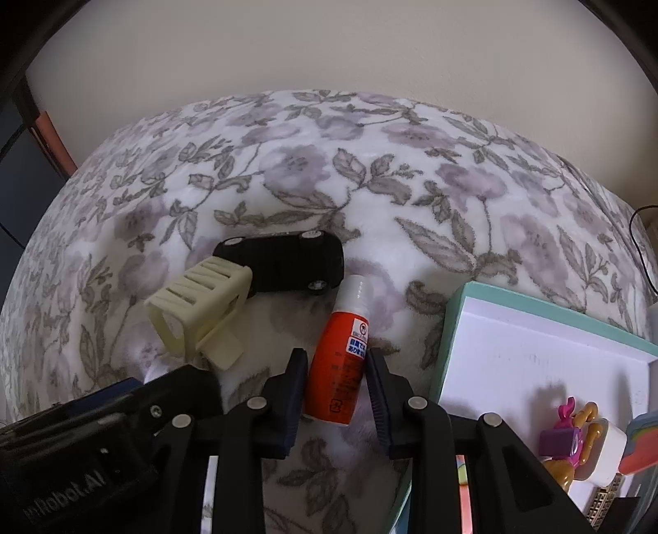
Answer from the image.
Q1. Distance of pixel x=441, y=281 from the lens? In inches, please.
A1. About 5.6in.

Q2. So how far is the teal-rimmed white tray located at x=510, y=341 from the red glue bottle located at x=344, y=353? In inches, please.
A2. About 4.0in.

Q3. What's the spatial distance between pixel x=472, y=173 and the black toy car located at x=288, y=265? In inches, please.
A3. About 7.3in.

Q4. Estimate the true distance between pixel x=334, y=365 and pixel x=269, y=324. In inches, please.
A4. About 2.0in.

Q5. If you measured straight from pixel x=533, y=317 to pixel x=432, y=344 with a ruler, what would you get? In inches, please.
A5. About 2.6in.

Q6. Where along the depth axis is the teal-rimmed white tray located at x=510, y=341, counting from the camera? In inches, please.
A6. About 4.8in.

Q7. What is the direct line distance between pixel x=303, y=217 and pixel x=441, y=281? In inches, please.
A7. About 4.0in.

